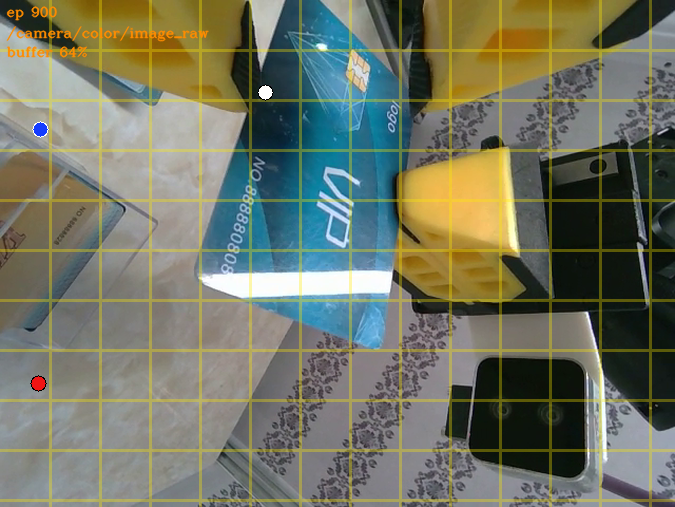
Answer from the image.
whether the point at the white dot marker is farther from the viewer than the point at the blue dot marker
no

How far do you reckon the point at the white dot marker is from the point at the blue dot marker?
Just about 9.1 inches.

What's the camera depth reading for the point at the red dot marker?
Close to 13.3 inches.

